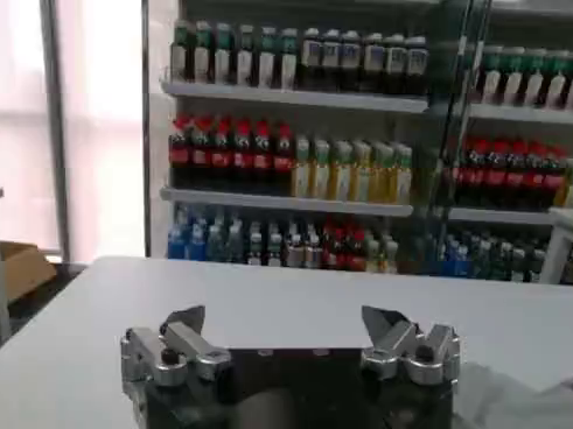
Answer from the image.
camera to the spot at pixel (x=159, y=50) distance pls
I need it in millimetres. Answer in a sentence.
The camera is separated from the spot at pixel (x=159, y=50) by 1214 mm.
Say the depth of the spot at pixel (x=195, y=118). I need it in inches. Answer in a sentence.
Relative to the camera, the spot at pixel (x=195, y=118) sits at a depth of 55.9 in.
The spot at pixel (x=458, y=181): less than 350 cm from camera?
yes
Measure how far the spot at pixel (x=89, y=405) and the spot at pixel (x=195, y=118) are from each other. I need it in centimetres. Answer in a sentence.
The straight-line distance between the spot at pixel (x=89, y=405) and the spot at pixel (x=195, y=118) is 123.1 cm.
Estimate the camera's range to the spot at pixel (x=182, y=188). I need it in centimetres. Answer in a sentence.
The distance between the lens and the spot at pixel (x=182, y=188) is 132.7 cm.
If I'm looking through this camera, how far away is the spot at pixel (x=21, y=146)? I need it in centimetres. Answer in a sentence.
Relative to the camera, the spot at pixel (x=21, y=146) sits at a depth of 183.1 cm.
